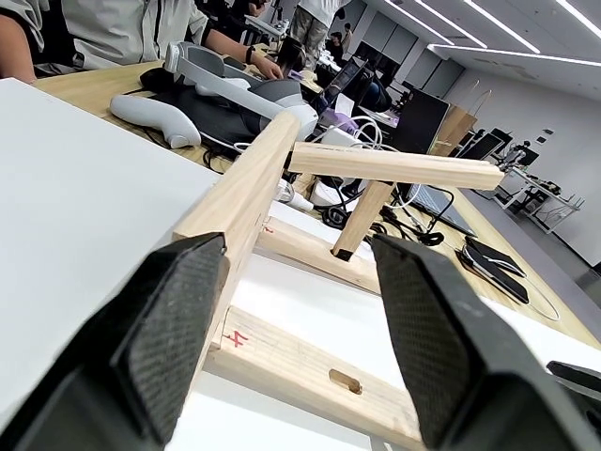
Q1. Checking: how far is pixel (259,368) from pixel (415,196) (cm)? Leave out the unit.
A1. 73.9

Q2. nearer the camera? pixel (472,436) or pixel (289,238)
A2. pixel (472,436)

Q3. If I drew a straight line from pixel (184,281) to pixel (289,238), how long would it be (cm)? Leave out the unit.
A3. 28.1

